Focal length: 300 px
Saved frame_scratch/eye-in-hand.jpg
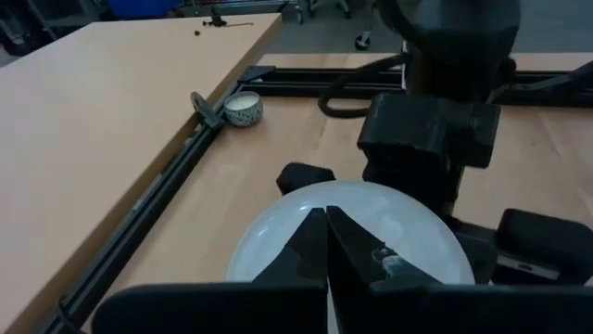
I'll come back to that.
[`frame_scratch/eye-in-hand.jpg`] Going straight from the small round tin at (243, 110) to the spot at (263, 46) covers 28.3cm.
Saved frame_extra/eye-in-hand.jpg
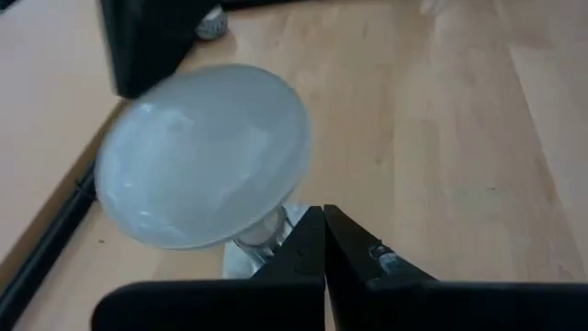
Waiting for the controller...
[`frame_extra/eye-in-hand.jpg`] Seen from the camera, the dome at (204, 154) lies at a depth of 12.7cm.
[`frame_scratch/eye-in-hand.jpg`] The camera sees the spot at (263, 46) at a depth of 63.5cm.
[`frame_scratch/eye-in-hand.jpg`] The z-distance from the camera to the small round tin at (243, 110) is 41.6cm.
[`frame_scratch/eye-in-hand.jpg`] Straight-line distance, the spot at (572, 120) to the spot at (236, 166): 41.5cm.
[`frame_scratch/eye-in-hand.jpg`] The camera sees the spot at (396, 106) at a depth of 15.8cm.
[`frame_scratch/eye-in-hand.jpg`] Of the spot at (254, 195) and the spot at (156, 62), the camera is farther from the spot at (156, 62).
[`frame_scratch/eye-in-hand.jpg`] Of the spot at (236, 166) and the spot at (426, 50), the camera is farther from the spot at (236, 166).
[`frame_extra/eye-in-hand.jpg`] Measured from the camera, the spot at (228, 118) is 13.2cm away.
